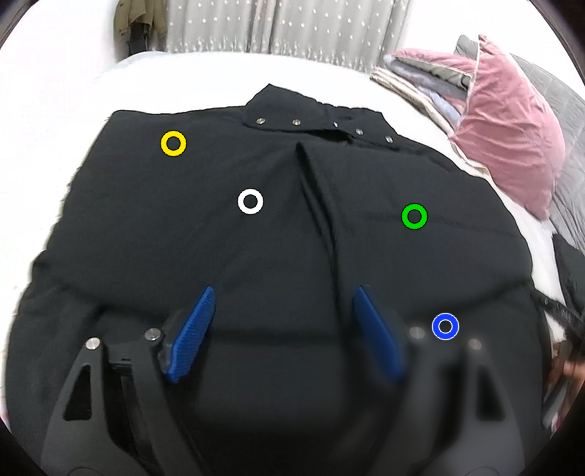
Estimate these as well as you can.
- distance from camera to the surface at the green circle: 15.3 cm.
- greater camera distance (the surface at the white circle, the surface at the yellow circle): The surface at the yellow circle.
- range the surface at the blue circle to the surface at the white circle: 15.9 cm.
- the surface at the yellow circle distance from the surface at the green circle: 21.7 cm.
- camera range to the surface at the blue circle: 11.2 cm.
